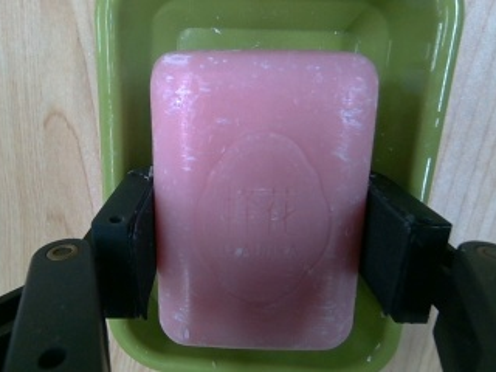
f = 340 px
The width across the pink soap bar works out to 4.8 cm.
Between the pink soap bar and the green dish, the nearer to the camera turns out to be the pink soap bar.
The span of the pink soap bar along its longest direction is 6.8 cm.
